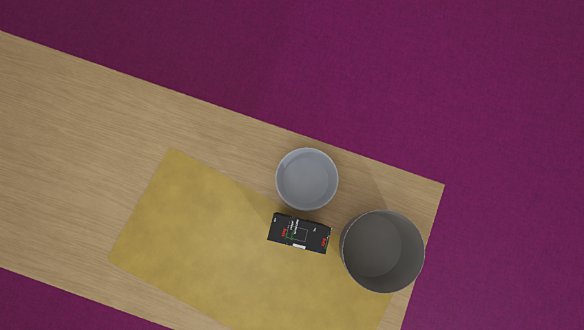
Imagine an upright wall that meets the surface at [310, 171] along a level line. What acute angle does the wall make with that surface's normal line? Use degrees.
0
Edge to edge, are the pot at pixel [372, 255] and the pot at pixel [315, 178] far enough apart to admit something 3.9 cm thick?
Yep.
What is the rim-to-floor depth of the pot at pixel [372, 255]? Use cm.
13.3
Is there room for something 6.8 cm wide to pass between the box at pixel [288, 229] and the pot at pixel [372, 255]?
Nope.
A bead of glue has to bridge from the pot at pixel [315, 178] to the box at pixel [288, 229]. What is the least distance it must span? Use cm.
1.8
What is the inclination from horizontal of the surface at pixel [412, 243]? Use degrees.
86
